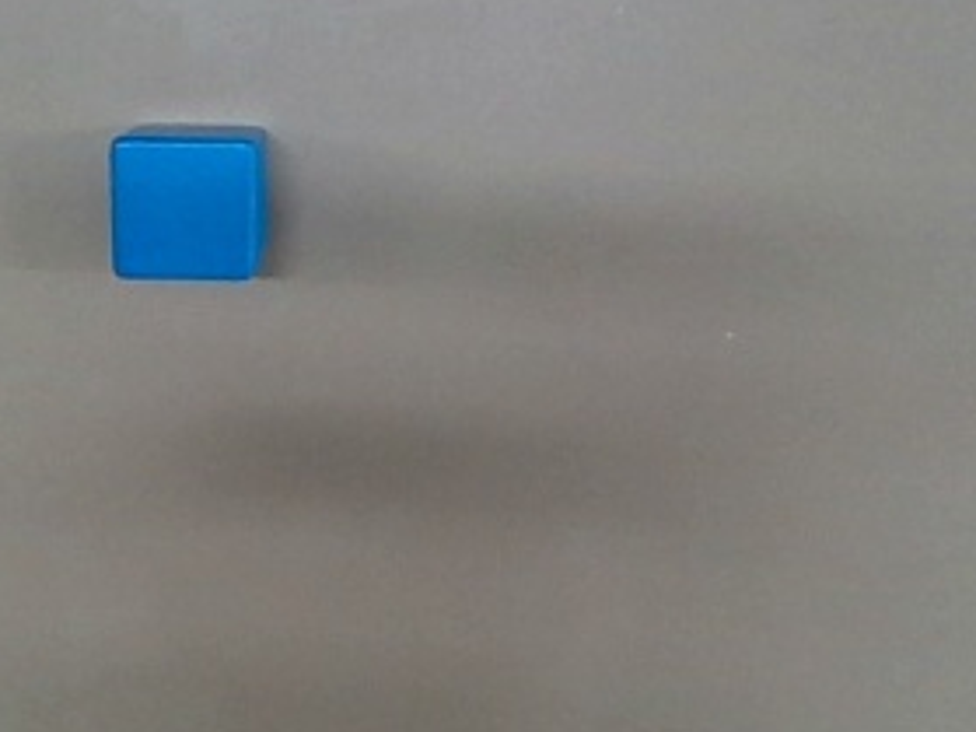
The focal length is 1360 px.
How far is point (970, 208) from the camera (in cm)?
51.9
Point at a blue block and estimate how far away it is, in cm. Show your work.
Pixel: (187, 183)
Opposite edges: (113, 203), (267, 203)
Span in the image = 267 − 113 = 154 px
True span ≈ 5.4 cm
Distance = focal length × true span ÷ span in the image = 1360 × 5.4 ÷ 154 = 47.7 cm
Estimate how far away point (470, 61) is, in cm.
50.5
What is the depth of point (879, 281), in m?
0.53
